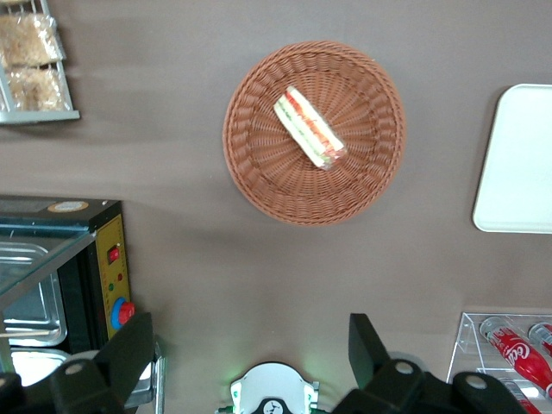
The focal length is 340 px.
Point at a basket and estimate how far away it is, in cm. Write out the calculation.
Position in the image: (346, 85)
Endpoints: (313, 41), (313, 225)
Size in the image = 225 - 41 = 184 px
True size ≈ 29.1 cm
Depth = focal length * true size / size in the image = 340 * 29.1 / 184 = 53.8 cm
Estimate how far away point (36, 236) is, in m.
0.517
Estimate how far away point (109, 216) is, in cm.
58.4
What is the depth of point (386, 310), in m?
0.702
